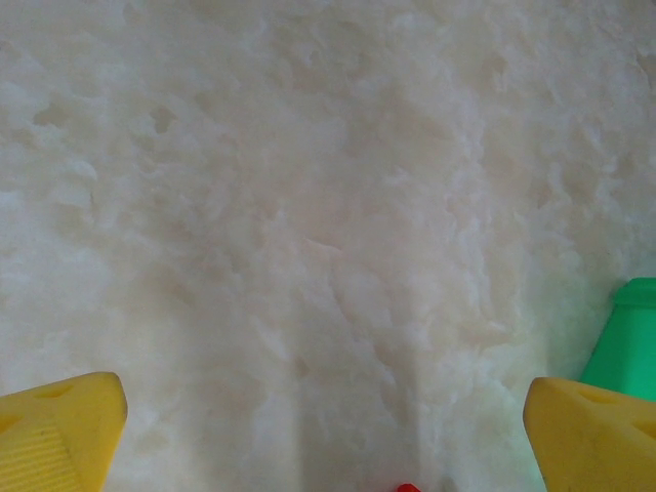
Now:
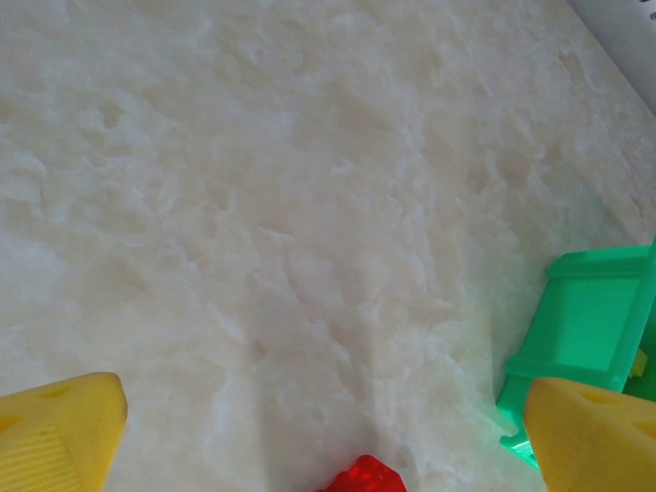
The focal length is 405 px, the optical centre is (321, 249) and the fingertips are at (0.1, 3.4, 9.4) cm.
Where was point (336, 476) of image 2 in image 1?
out of view
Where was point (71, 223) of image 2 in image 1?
[119, 230]
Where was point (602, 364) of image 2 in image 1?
out of view
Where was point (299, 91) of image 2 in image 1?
[354, 96]
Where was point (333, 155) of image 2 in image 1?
[387, 164]
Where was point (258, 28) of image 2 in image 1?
[314, 29]
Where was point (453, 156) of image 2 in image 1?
[514, 167]
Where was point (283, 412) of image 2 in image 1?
[323, 433]
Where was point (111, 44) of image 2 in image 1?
[165, 47]
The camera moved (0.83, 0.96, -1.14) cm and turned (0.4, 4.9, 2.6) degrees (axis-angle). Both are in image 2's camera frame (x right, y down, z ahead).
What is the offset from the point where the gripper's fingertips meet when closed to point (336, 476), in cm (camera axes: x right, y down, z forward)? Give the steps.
Match in image 1: out of view, so can't triangulate
Depth by eye ≈ 23.8 cm
Right of the camera ≈ 0.9 cm
Down from the camera ≈ 13.5 cm
From the fingertips = (right, down, depth) - fingertips = (0.9, 13.5, 23.8) - (0.1, 3.4, 9.4) = (0.8, 10.1, 14.4) cm
Between the fingers? no
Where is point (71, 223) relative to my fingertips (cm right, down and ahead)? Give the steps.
Match in image 1: (119, 230)
Lens distortion: small
With the camera's turn undone = (119, 230) rotated by (-0.4, -4.9, -2.6) degrees = (73, 242)
Disparity in y = 242 - 223 = 19 px
Pixels from centre = 242 - 249 = -7 px
Depth = (focal length · move down - pixels from centre · move ahead) / disparity = (405 · 0.96 - (-7) · (-1.14)) / 19 = (388.8 - 7.98) / 19 = 380.82 / 19 = 20.0 cm
Right of the camera ≈ -12.5 cm
Down from the camera ≈ -1.3 cm
From the fingertips = (right, down, depth) - fingertips = (-12.5, -1.3, 20.0) - (0.1, 3.4, 9.4) = (-12.6, -4.7, 10.6) cm
Between the fingers? no
